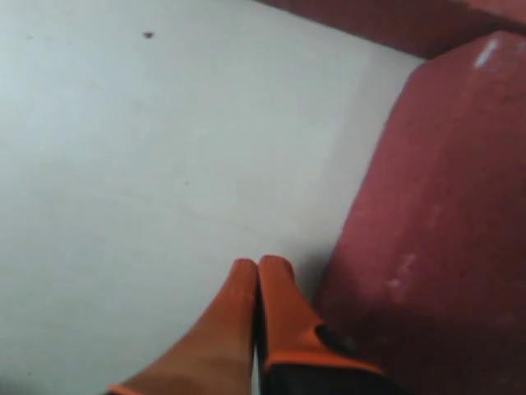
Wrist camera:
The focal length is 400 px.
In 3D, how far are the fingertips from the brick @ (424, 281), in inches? 1.8
